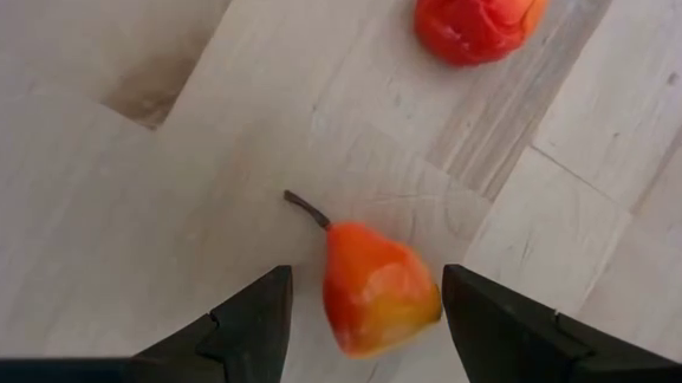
> how far sideways is the stem at (x=288, y=195) from the tool tip
Round it.
Left by 0.02 meters.
> Find the gripper-frame vertical offset from the pointing axis to the stem at (x=288, y=195). Round it.
Up by 0.02 meters.
